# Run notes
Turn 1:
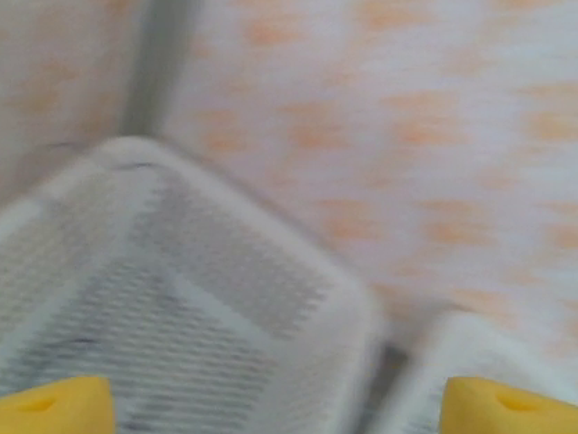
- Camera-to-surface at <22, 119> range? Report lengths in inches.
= 14.8
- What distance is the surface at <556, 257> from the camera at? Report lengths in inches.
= 17.0
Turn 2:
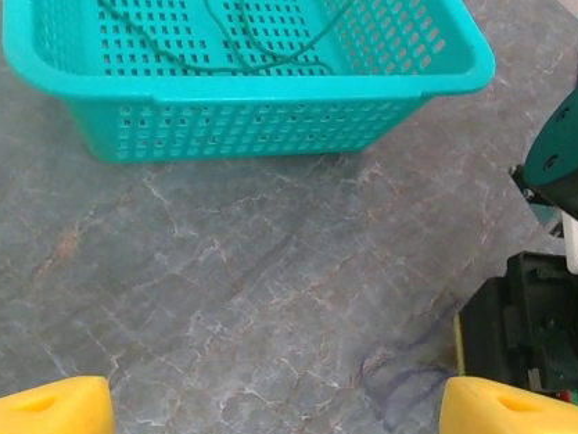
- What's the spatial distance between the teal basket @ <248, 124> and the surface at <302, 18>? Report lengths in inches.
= 7.4
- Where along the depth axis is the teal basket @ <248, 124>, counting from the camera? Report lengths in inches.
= 12.2
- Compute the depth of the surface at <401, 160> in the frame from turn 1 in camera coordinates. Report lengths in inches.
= 17.4
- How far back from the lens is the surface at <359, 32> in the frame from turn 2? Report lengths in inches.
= 16.2
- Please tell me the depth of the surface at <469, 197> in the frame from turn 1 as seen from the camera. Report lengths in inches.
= 17.1
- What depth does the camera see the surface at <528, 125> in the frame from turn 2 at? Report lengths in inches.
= 18.2
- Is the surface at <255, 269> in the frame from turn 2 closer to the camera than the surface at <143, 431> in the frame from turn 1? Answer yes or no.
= yes
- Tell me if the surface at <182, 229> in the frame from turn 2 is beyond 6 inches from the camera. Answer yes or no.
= yes
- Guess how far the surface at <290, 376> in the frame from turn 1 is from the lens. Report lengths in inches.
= 17.9
